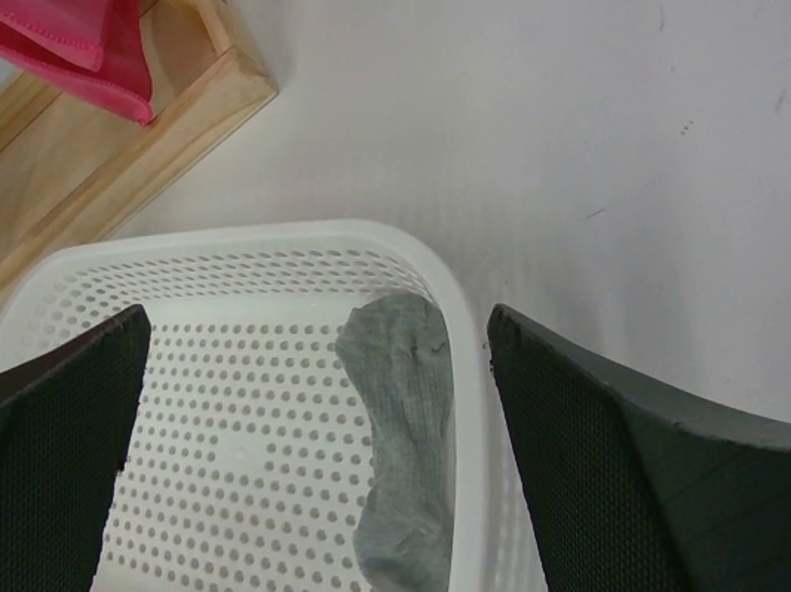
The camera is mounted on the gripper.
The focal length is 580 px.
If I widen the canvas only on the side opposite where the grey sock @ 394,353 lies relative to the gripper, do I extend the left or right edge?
left
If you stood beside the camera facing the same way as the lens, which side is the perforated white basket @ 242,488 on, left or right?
left
